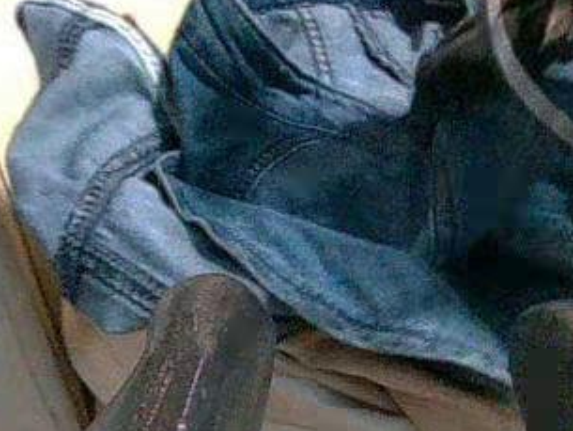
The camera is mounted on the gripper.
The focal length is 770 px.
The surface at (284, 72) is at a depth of 0.36 meters.
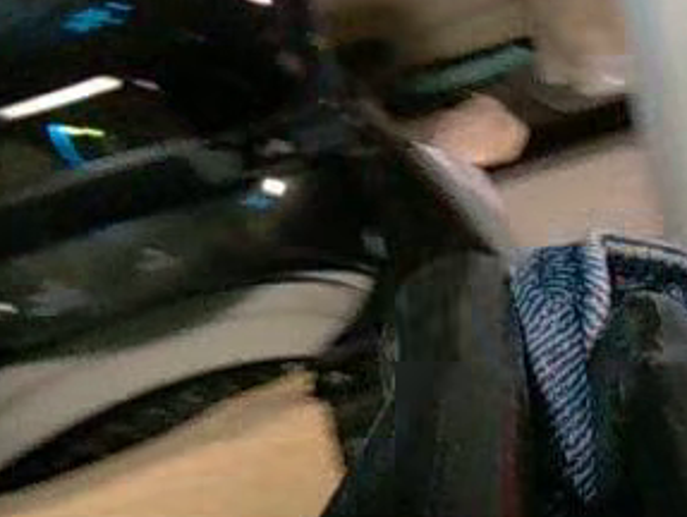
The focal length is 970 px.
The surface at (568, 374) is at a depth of 0.08 meters.
